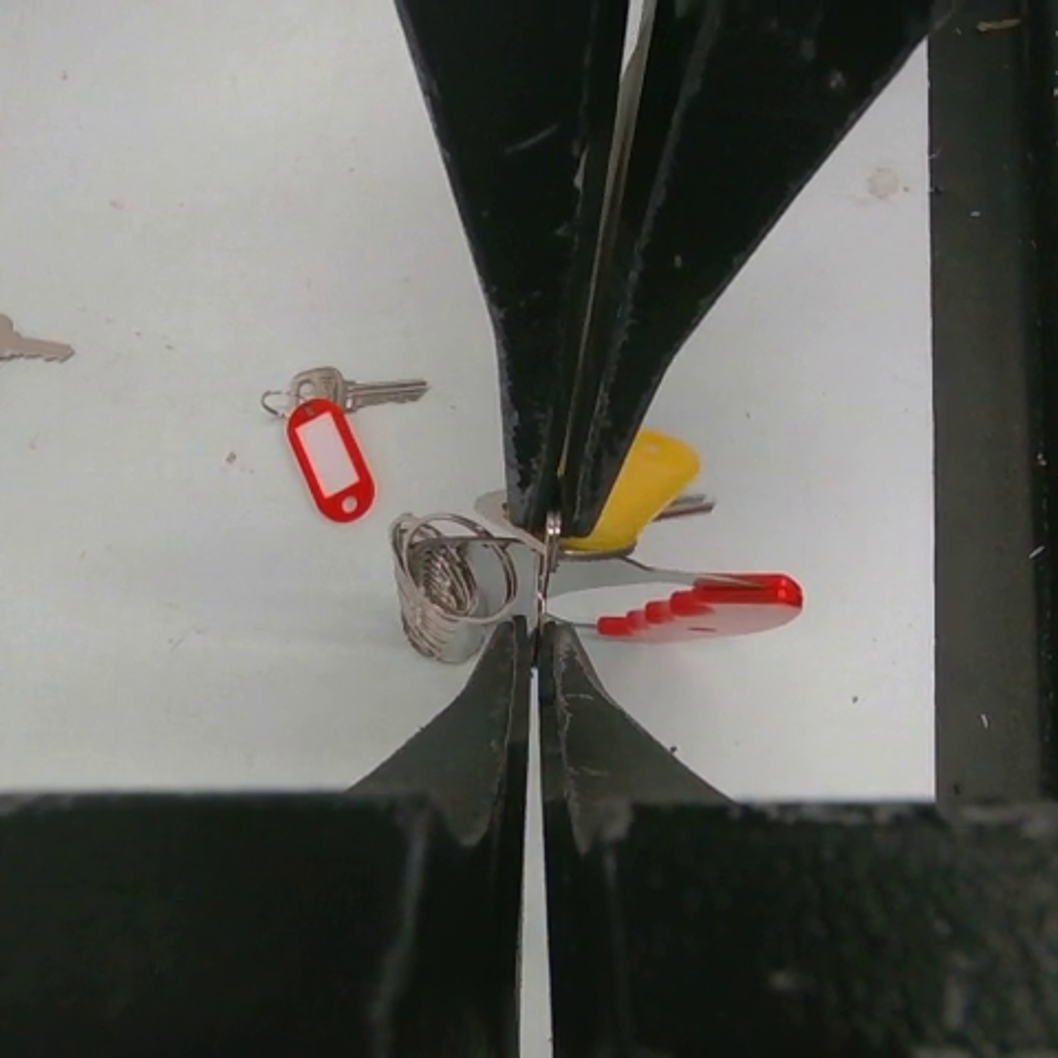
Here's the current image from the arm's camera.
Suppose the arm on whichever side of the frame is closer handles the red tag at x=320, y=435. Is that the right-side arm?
No.
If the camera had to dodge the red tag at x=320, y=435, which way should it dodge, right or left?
Right.
